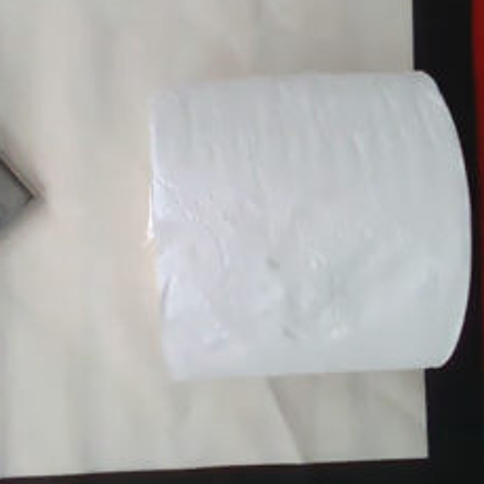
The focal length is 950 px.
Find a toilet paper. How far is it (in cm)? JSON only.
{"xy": [308, 184], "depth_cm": 32.4}
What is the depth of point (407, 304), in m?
0.328
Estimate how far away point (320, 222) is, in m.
0.322
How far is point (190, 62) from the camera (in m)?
0.429
